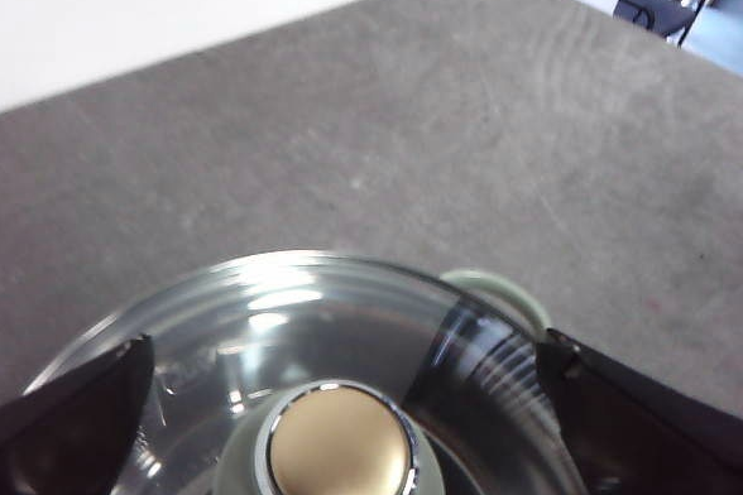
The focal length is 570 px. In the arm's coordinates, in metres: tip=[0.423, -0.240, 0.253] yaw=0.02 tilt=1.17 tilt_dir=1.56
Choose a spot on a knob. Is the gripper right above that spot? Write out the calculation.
Knob: pixel (341, 459)
Where the gripper would land: (336, 444)
Error right in the picture ≈ 0.001 m
Error up in the picture ≈ -0.004 m
Picture right, in the arm's axes = (cos(yaw), sin(yaw)) = (cos(0.02), sin(0.02)) = (1.000, 0.020)
Picture up, in the arm's axes = (-sin(yaw), cos(yaw)) = (-0.020, 1.000)
Move = error right · picture right + error up · picture up = 0.001 · (1.000, 0.020) + (-0.004) · (-0.020, 1.000) = (0.001, -0.004) m
New position = tip + move = (0.423, -0.240) + (0.001, -0.004) = (0.424, -0.244) m
Length of the move = √(0.001² + (-0.004)²) = 0.004 m
Lined up (within 0.02 m)? 0.004 < 0.02, so yes
